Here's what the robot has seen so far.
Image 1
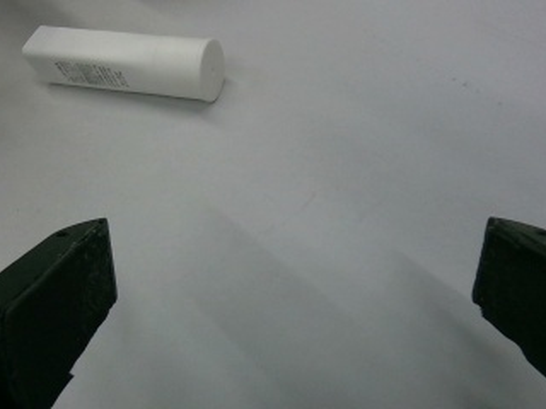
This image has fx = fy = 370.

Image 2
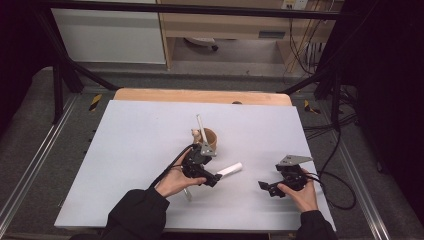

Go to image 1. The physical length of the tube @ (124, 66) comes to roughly 92 millimetres.
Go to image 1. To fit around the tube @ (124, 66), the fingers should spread 24 millimetres.
